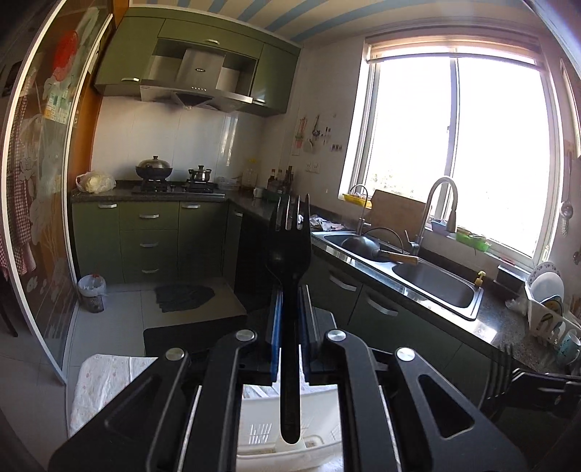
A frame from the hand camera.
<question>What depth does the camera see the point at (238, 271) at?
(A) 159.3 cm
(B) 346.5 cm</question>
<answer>(A) 159.3 cm</answer>
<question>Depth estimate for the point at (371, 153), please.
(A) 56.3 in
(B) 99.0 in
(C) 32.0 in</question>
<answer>(A) 56.3 in</answer>
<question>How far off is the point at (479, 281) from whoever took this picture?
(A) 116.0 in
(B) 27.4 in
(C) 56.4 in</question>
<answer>(B) 27.4 in</answer>
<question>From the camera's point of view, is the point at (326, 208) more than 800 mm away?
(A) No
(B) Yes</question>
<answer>(B) Yes</answer>
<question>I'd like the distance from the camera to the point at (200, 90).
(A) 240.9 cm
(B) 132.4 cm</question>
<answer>(B) 132.4 cm</answer>
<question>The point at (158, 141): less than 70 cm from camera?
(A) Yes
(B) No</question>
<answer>(B) No</answer>
